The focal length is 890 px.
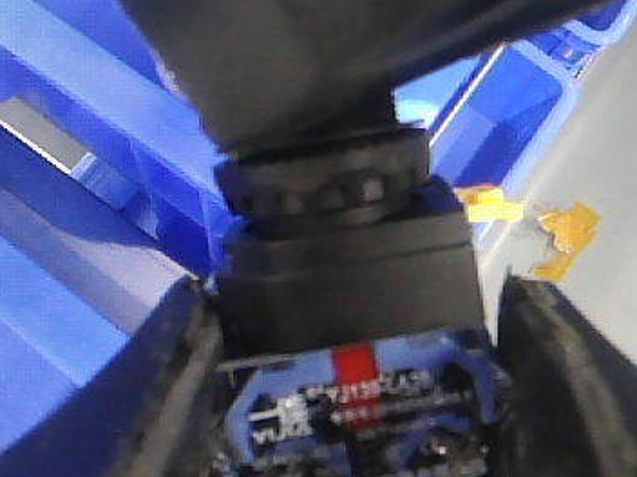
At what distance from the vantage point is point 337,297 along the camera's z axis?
110mm

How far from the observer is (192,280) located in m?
0.122

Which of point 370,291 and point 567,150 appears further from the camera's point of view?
point 567,150

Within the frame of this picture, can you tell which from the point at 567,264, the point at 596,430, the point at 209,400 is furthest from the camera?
the point at 567,264

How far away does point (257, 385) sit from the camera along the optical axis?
0.113 meters

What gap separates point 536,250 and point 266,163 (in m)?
1.155

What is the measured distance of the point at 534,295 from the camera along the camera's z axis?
0.114m

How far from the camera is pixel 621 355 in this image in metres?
0.100

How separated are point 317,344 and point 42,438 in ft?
0.117

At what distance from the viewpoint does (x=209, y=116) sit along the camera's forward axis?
10.2 centimetres

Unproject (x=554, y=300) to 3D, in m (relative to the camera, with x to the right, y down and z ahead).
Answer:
(0.030, 0.008, 0.113)

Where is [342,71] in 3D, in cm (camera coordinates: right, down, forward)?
(0.3, -1.7, 9.1)

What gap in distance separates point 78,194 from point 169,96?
0.148m

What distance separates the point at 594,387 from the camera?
92 millimetres

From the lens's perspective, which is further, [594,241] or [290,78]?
[594,241]

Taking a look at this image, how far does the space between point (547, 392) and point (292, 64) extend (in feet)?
0.153

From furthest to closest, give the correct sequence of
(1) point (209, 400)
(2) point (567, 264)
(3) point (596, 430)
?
(2) point (567, 264) → (1) point (209, 400) → (3) point (596, 430)

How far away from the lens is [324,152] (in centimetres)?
10.6

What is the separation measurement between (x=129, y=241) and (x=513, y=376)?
260 mm

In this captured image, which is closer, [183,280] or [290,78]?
[290,78]

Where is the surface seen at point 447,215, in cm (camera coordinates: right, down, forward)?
(1.6, -0.3, 10.9)

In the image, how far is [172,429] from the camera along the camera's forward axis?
0.094 metres
